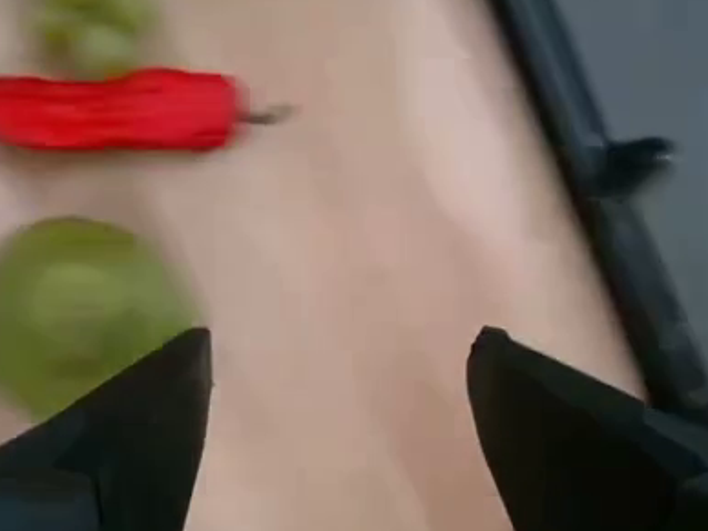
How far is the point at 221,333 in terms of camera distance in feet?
0.811

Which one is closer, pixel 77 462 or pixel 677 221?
pixel 77 462

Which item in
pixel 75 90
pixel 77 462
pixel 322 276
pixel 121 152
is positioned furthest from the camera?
pixel 322 276

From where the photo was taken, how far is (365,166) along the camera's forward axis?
0.300m

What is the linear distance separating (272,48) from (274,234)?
0.089m

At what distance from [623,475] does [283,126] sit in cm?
23.5

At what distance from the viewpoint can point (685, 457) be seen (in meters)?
0.068

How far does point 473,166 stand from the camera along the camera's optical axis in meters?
0.343

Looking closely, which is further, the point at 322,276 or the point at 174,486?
the point at 322,276

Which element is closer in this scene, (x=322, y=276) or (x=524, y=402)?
(x=524, y=402)

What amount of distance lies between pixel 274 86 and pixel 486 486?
0.232m

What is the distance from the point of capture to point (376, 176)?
0.997 ft

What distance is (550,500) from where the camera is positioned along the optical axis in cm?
8.2

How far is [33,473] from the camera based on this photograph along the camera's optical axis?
5.8cm

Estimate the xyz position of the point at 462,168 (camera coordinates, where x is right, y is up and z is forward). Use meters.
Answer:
(0.058, 0.054, 0.338)

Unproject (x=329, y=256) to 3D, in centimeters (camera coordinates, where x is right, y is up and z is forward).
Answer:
(-1.3, 0.4, 28.2)

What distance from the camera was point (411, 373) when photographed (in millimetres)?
303

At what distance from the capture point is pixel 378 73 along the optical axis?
0.311m

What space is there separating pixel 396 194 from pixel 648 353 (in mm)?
206

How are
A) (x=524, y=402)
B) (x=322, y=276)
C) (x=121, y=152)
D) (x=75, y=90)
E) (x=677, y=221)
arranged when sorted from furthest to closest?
1. (x=677, y=221)
2. (x=322, y=276)
3. (x=121, y=152)
4. (x=75, y=90)
5. (x=524, y=402)

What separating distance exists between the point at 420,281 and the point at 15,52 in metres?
0.211

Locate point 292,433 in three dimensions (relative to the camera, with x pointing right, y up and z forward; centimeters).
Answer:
(-2.8, -7.4, 26.2)

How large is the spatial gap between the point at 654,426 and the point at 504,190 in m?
0.290
